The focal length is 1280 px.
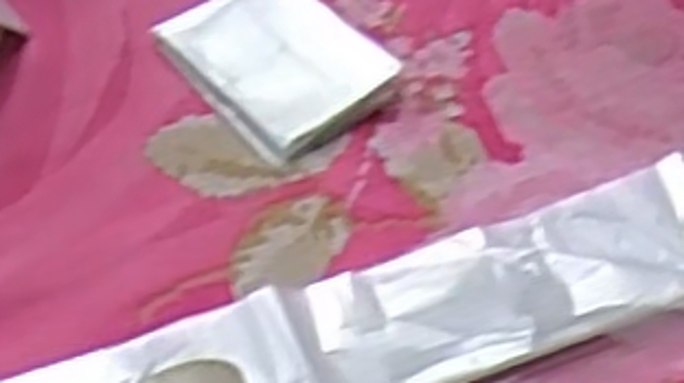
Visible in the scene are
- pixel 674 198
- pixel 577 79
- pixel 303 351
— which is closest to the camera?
pixel 303 351

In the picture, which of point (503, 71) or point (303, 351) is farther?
point (503, 71)

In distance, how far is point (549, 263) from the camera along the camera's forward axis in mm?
435

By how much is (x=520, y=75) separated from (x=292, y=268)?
0.428 ft

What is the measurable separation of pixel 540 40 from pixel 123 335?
0.703 ft

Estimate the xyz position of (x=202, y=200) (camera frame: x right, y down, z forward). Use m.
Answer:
(-0.052, 0.003, 0.474)

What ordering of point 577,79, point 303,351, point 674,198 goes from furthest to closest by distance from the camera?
point 577,79 → point 674,198 → point 303,351

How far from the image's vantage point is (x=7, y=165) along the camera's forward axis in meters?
0.483

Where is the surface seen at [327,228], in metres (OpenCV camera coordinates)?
(-0.005, 0.014, 0.470)

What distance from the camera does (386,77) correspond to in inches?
20.04

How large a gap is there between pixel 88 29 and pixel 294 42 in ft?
0.284

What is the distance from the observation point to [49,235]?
46.4 centimetres

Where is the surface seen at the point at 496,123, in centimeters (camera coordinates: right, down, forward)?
(6.1, -2.7, 50.2)

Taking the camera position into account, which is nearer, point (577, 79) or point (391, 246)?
point (391, 246)

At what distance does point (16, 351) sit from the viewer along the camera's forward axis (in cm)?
43.5

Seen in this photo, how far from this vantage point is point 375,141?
0.495 m

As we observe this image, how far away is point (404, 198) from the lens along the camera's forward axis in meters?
0.479

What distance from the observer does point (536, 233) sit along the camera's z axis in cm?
46.0

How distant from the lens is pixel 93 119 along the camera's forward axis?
498 millimetres

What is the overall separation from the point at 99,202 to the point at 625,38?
0.226 meters

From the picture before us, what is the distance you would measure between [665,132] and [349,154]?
0.404ft

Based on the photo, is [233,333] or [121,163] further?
[121,163]

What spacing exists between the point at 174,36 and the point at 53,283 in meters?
0.119
